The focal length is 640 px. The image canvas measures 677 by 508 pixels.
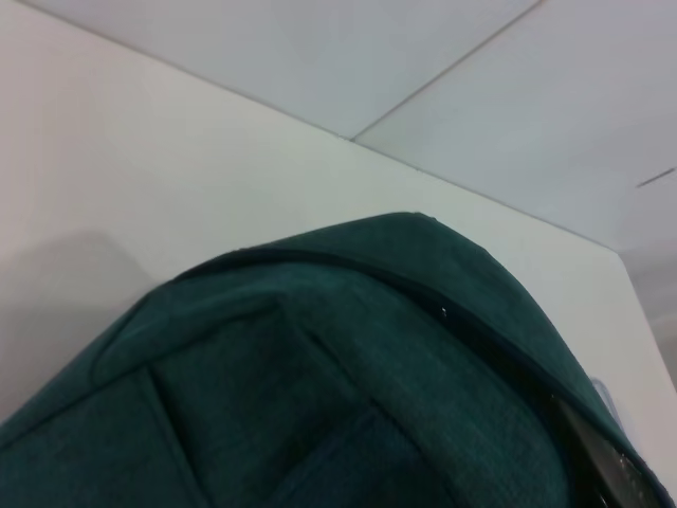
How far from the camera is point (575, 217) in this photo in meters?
0.79

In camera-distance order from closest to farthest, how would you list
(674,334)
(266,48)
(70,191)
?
(70,191)
(266,48)
(674,334)

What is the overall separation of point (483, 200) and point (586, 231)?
22.8 centimetres

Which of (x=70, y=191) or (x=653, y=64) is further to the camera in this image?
(x=653, y=64)

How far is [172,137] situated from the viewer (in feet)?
1.30

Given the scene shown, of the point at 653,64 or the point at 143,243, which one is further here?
the point at 653,64

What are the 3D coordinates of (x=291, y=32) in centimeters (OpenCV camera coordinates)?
(-2.6, -14.4, 41.6)

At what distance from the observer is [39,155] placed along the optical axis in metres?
0.32

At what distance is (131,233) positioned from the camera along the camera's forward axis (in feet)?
1.13

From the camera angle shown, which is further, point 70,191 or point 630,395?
point 630,395

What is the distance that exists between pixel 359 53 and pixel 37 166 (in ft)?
0.74

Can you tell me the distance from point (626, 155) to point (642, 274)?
0.47 m

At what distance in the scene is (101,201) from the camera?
33.8 centimetres

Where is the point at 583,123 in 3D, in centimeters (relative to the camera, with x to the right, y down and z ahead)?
(22.4, -11.9, 58.0)

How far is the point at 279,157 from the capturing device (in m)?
0.47

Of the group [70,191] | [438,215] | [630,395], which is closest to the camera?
[70,191]

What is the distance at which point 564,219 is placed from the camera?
0.79 m

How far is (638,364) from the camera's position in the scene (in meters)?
0.83

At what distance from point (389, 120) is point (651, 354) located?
0.58 metres

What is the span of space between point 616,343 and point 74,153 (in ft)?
2.27

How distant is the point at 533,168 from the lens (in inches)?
25.59

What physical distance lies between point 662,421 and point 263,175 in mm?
648

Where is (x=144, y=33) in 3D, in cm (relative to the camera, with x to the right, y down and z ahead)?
(-11.4, -13.6, 39.5)
